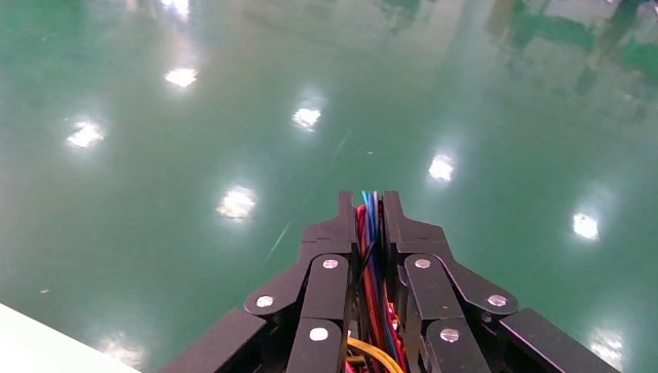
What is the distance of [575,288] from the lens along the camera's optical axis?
171.4cm

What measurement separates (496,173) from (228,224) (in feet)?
4.285

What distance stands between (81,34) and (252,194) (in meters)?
1.557

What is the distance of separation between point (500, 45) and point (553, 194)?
1673 millimetres

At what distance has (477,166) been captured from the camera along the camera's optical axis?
2.187 meters

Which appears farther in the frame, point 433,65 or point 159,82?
point 433,65

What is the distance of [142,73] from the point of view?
2.344m

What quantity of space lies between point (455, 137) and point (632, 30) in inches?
129.00

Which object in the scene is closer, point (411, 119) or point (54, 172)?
point (54, 172)

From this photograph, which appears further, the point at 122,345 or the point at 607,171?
the point at 607,171

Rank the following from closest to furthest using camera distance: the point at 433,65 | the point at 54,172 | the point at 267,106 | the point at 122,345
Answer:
1. the point at 122,345
2. the point at 54,172
3. the point at 267,106
4. the point at 433,65

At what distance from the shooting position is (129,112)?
2093mm

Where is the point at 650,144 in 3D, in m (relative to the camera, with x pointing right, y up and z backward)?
(1.923, 0.252, -2.622)

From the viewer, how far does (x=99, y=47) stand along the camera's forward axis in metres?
2.468

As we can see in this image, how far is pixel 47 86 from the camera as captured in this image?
214.5 centimetres

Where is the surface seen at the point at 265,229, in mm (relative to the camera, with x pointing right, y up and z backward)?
(-241, -164, -1700)

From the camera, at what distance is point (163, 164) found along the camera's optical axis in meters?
1.875

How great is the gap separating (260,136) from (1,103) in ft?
3.733

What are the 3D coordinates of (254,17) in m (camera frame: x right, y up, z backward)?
(-0.497, 1.117, -3.012)

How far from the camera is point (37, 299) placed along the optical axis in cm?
135.6

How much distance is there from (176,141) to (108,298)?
0.815 meters

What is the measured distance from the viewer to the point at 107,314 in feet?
4.438

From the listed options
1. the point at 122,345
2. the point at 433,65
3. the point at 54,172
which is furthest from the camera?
the point at 433,65
